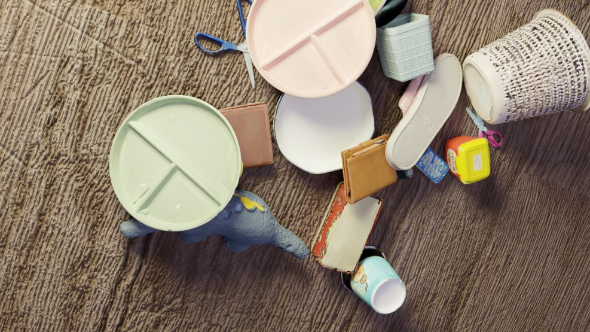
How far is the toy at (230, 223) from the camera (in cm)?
100.6
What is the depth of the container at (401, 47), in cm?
106.9
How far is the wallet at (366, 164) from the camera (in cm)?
107.0
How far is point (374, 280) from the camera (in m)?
1.075
